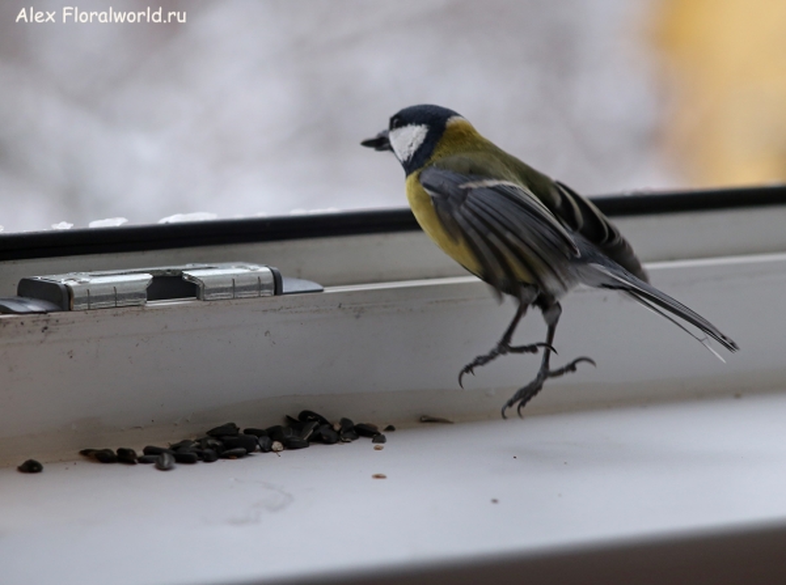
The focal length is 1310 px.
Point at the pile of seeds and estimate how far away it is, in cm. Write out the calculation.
Location: (245, 443)
Edges: (20, 469), (392, 427)
Apparent span = sqrt((392 - 20)^2 + (469 - 427)^2) = 374 px
Physical span ≈ 11.8 cm
Depth = focal length * physical span / apparent span = 1310 * 11.8 / 374 = 41.3 cm
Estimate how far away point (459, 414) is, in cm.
45.1
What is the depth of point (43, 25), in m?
0.417
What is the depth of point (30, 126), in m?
0.423
